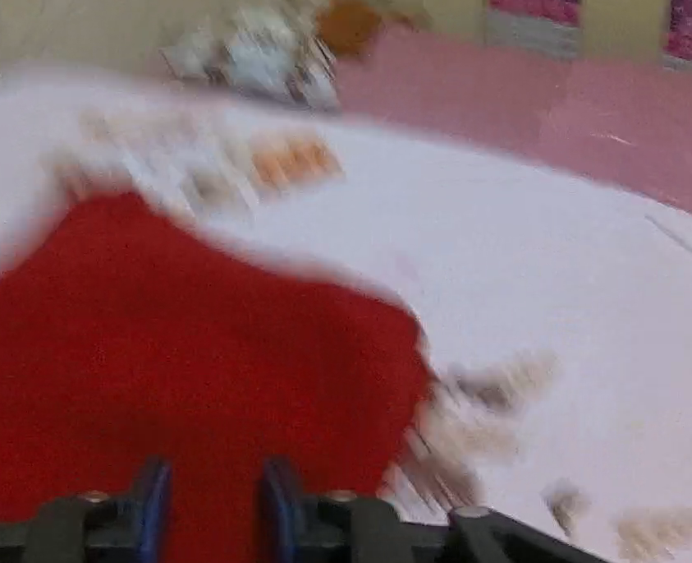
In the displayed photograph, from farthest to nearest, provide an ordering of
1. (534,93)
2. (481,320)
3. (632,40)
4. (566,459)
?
(632,40)
(534,93)
(481,320)
(566,459)

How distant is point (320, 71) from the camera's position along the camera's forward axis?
1.364 m

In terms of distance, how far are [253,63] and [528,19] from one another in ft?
4.985

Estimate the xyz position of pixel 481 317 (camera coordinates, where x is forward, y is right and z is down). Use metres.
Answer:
(0.293, 0.066, 0.017)

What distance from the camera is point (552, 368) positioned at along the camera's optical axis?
266mm

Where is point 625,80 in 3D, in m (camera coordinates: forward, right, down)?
(1.476, 0.774, -0.543)

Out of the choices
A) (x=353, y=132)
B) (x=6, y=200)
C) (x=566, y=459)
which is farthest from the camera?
(x=353, y=132)

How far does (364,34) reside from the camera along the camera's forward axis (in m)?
1.850

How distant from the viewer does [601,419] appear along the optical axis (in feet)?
0.795

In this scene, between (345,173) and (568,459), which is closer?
(568,459)

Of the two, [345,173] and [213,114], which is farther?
[213,114]

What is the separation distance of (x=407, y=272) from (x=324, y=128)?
191 mm

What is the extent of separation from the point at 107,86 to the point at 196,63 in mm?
773

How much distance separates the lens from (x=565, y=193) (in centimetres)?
39.2

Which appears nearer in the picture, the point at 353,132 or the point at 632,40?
the point at 353,132

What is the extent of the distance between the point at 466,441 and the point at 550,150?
945 millimetres

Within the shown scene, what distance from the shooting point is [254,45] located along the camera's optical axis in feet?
4.338

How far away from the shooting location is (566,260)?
332 millimetres

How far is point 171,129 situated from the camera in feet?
1.566

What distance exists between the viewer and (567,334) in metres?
0.284

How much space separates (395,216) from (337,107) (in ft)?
3.536

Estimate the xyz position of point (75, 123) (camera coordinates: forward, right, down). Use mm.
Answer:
(500, -237, -147)

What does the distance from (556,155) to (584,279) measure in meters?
0.800
